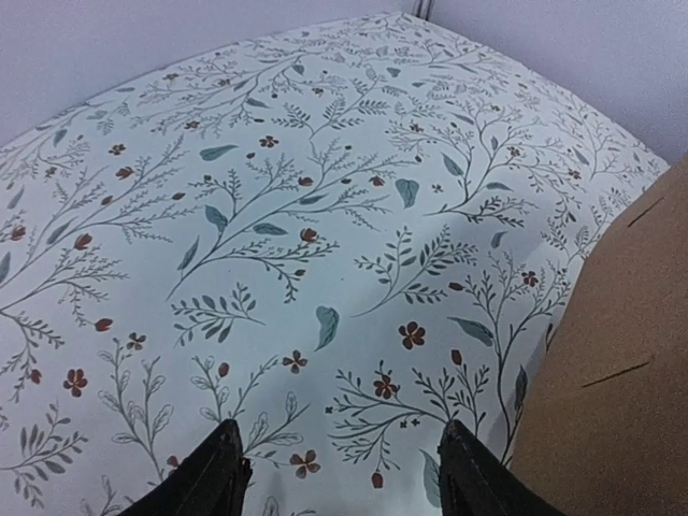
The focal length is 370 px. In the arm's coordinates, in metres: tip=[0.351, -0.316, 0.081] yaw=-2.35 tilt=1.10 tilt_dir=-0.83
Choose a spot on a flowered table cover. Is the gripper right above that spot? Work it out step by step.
Flowered table cover: pixel (316, 235)
Going straight down, the gripper lands at: (323, 466)
Error right in the image ~ -0.009 m
Error up in the image ~ 0.143 m
Image right, in the arm's axes = (cos(yaw), sin(yaw)) = (cos(-2.35), sin(-2.35)) = (-0.703, -0.711)
Image up, in the arm's axes = (-sin(yaw), cos(yaw)) = (0.711, -0.703)
Move = error right * image right + error up * image up = -0.009 * (-0.703, -0.711) + 0.143 * (0.711, -0.703) = (0.108, -0.094) m
New position = tip + move = (0.351, -0.316) + (0.108, -0.094) = (0.459, -0.410) m
Distance to move = sqrt(0.108**2 + (-0.094)**2) = 0.143 m
Lined up (within 0.02 m)? 0.143 >= 0.02, so no
